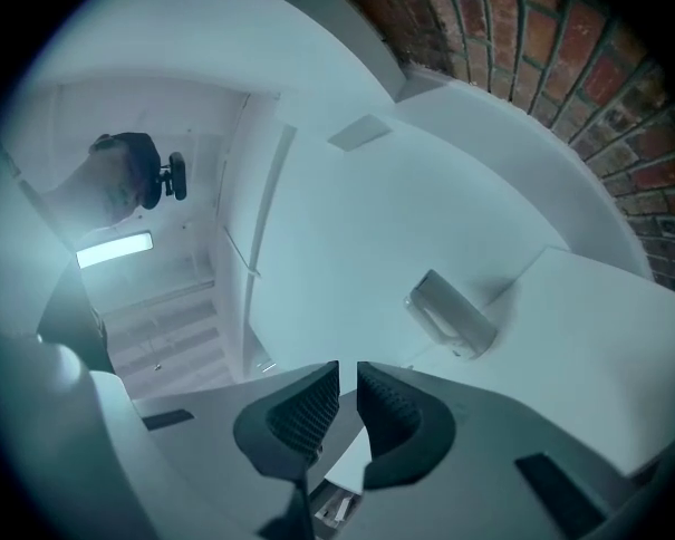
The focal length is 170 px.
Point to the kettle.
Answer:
[450, 312]

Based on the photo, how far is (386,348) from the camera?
78.2cm

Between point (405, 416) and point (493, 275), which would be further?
point (493, 275)

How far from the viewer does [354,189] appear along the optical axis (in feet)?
2.35

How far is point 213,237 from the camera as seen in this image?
2.08 metres

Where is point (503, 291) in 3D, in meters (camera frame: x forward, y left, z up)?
(0.417, -0.558, -0.065)

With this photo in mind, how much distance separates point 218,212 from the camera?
1781 millimetres

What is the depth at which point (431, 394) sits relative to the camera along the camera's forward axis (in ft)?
0.18

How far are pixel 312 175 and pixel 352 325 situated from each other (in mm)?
845

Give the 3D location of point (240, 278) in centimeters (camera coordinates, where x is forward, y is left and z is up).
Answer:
(170.4, 105.4, -8.1)

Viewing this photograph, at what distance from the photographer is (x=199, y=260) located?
2268 mm

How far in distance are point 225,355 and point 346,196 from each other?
16.783 ft

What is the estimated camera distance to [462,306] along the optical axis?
13.69 inches

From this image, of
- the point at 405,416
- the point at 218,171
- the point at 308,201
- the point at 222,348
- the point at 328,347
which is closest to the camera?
the point at 405,416

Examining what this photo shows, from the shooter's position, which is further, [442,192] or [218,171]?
[218,171]

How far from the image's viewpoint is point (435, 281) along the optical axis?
37.1cm

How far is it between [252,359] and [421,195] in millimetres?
3660

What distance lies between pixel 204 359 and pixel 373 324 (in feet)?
16.21
